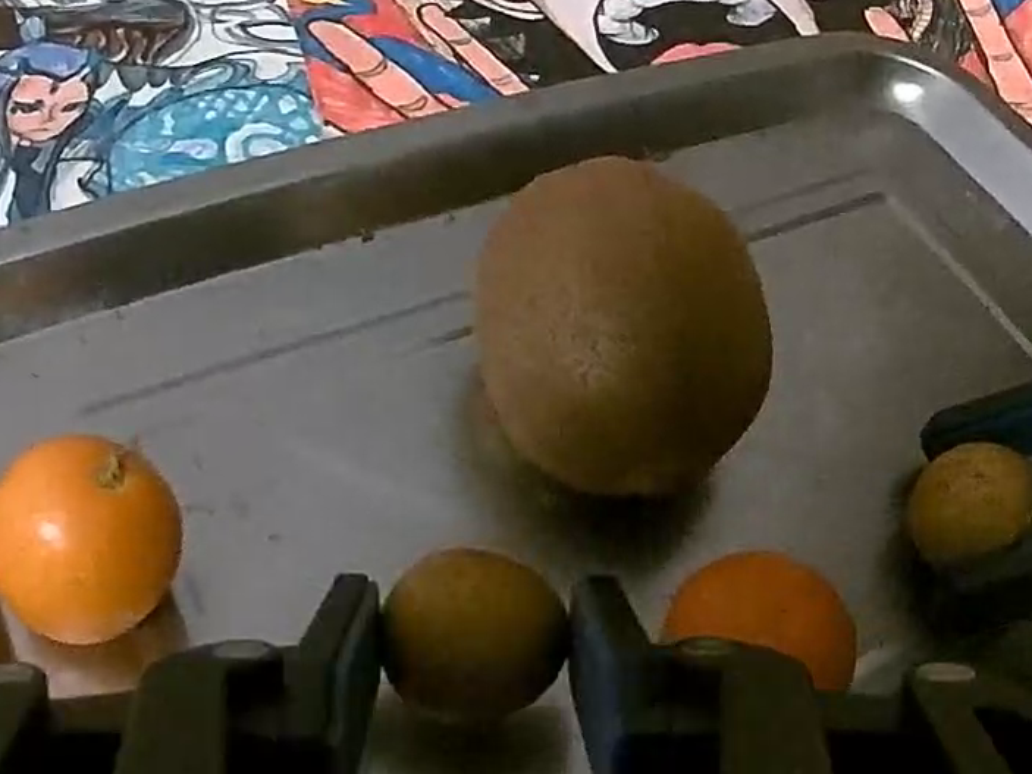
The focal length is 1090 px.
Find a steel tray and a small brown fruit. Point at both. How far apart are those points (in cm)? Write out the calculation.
Steel tray: pixel (172, 263), depth ≈ 22.6 cm
Small brown fruit: pixel (473, 630), depth ≈ 15.0 cm
Gap across the image ≈ 8.6 cm
Depth gap = 22.6 - 15.0 = 7.6 cm
Total distance = √(gap across the image² + depth gap²) = √(8.6² + 7.6²) = 11.5 cm
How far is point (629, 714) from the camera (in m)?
0.11
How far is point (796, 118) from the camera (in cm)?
28.7
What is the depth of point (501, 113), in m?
0.26
